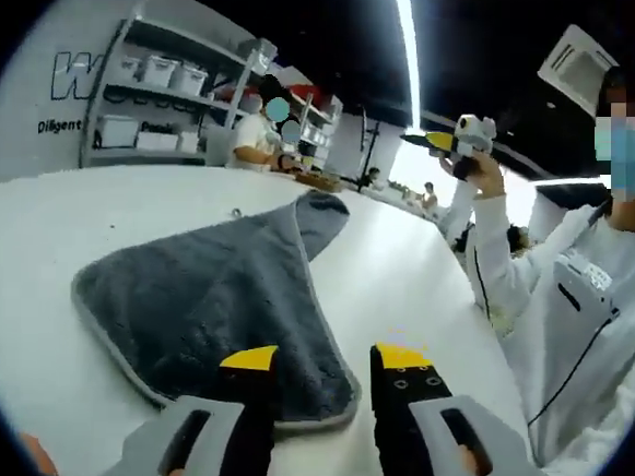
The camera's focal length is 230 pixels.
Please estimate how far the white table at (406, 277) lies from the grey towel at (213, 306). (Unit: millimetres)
My estimate is 354 millimetres.
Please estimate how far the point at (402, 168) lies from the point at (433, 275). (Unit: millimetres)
My estimate is 5936 millimetres.
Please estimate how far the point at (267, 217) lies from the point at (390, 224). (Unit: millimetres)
My estimate is 668 millimetres.
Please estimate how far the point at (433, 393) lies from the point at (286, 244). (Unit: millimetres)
My estimate is 313 millimetres.
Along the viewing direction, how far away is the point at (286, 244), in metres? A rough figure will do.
The camera is 0.36 metres from the point at (286, 244).
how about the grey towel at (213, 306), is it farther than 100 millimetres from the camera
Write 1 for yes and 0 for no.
1
